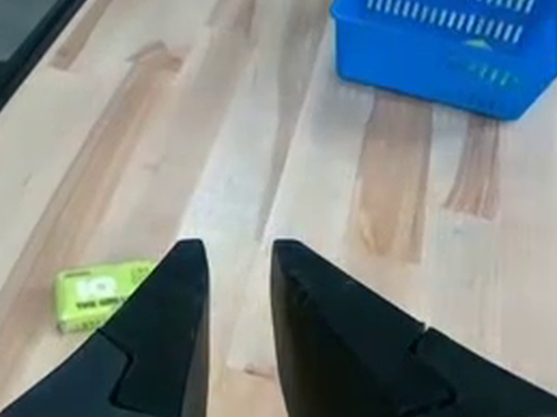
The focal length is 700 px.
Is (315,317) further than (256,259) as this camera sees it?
No

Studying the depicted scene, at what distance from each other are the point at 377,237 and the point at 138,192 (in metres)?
0.141

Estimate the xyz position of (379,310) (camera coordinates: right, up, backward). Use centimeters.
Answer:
(1.1, -1.2, -8.4)

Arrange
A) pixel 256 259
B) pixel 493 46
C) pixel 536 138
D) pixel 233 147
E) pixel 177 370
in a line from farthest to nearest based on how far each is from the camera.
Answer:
1. pixel 493 46
2. pixel 536 138
3. pixel 233 147
4. pixel 256 259
5. pixel 177 370

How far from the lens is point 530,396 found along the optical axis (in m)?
0.067

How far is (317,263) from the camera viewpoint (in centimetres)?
9.9

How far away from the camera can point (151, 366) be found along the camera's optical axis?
67 mm

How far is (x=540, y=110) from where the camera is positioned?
0.512 m

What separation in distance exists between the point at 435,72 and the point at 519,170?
0.273 ft

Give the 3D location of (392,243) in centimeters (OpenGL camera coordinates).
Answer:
(6.3, -1.9, -41.2)

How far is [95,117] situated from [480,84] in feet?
0.836

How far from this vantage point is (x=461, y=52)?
1.519 feet

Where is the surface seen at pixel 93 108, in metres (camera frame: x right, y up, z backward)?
(-0.123, 0.067, -0.451)

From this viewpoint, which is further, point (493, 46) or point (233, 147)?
point (493, 46)

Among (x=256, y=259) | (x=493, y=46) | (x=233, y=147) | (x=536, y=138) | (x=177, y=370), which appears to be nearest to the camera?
(x=177, y=370)

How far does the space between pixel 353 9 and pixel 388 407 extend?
18.32 inches

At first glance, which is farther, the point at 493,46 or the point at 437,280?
the point at 493,46

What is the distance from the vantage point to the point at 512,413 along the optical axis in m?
0.064

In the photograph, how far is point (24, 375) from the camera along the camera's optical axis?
32.4 cm

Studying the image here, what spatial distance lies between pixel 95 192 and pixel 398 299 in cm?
18.1

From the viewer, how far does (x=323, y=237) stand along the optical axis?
408mm

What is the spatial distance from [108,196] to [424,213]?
187 mm

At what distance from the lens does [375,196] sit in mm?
435
